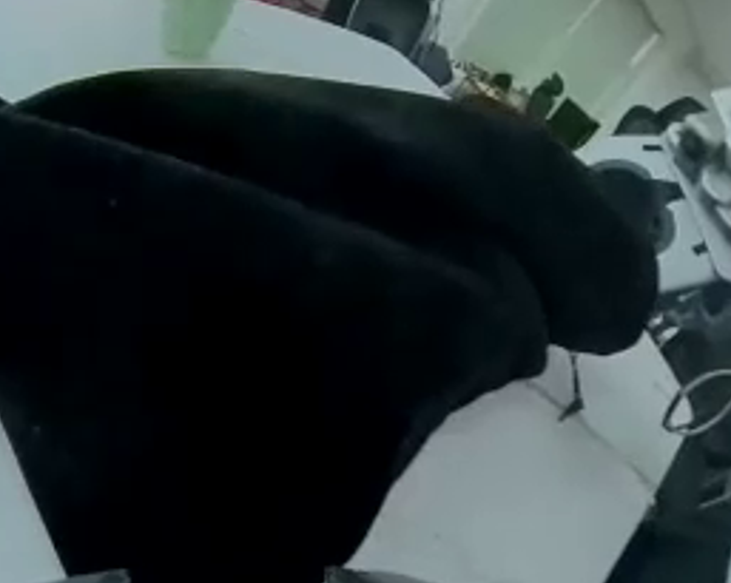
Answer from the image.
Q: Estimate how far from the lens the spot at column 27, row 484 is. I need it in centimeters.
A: 8.6 centimeters from the camera.
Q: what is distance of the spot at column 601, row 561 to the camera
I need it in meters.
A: I'd estimate 0.213 meters.
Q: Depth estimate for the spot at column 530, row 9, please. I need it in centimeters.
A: About 385.9 centimeters from the camera.
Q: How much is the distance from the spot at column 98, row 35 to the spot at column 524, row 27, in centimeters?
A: My estimate is 474.0 centimeters.
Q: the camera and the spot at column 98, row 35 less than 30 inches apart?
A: yes
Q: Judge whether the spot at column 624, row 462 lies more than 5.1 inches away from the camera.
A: yes
